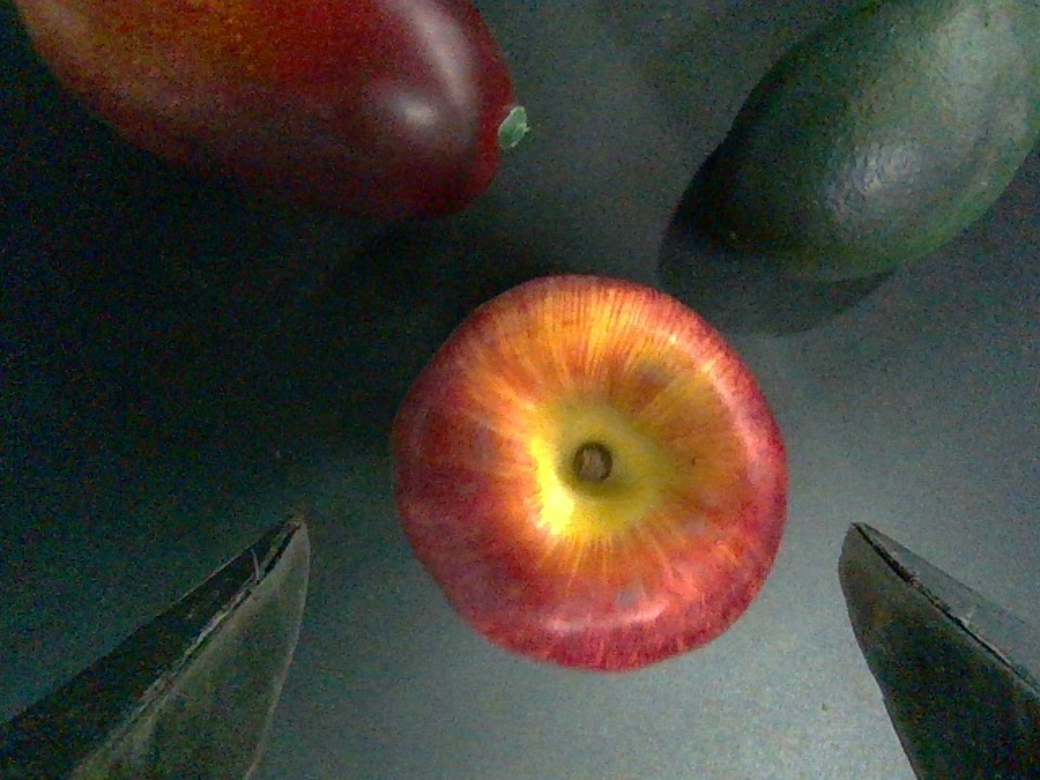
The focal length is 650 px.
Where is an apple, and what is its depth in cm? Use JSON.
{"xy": [590, 459], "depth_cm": 11.1}
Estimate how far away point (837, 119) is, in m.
0.131
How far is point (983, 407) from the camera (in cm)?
17.8
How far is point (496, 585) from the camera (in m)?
0.107
